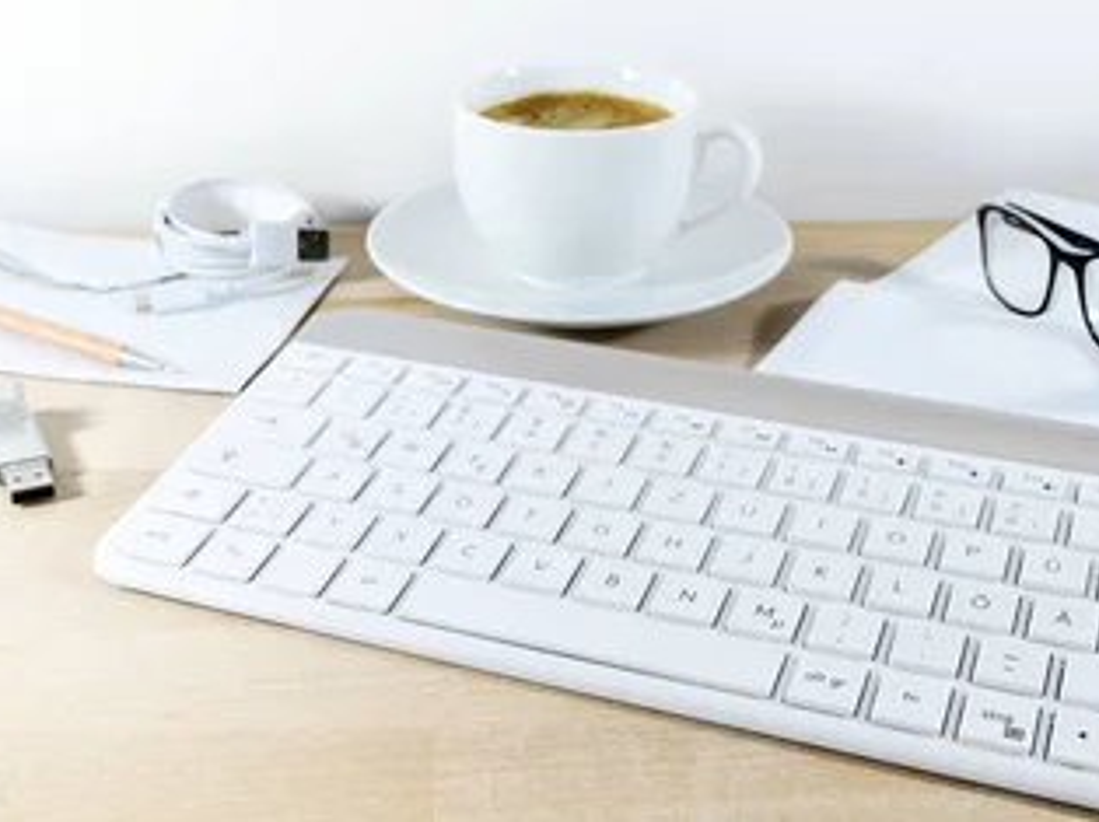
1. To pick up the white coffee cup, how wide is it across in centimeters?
About 6.9cm, judging by the image.
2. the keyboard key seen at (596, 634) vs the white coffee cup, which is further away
The white coffee cup is the farther one.
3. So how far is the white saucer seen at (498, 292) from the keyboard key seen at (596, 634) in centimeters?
I'd say 22.2cm.
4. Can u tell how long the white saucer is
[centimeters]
Roughly 13.8cm.
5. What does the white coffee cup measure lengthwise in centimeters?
That's around 9.7cm.
